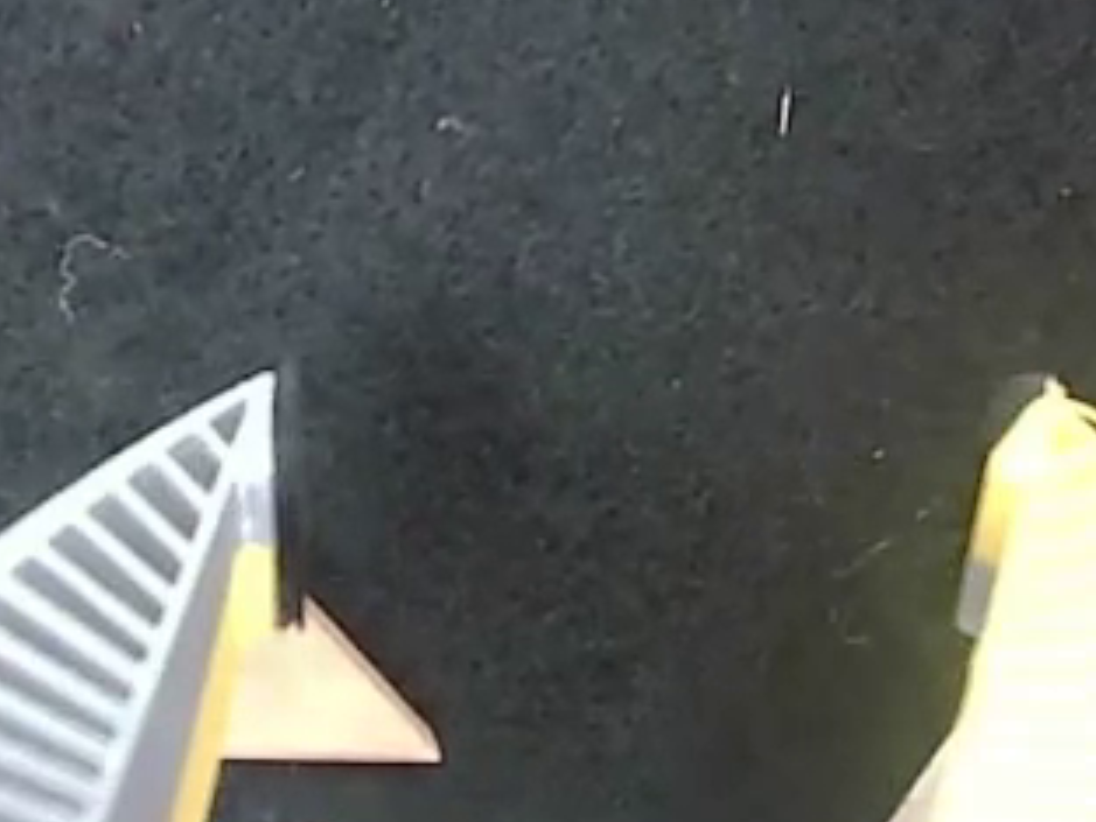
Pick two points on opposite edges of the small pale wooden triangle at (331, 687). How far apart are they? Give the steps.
Actual span: about 1.3 cm
Edge pixels: (328, 764), (334, 621)
Apparent span = sqrt((334 - 328)^2 + (764 - 621)^2) = 143 px
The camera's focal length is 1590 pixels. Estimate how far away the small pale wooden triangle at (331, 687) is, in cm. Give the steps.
Depth = focal length * actual span / apparent span = 1590 * 1.3 / 143 = 14.5 cm
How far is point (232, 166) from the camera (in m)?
0.145
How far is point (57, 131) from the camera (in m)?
0.143
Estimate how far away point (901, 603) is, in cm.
15.4
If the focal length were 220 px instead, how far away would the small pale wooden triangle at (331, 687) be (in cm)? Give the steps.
Depth = focal length * actual span / apparent span = 220 * 1.3 / 143 = 2.0 cm
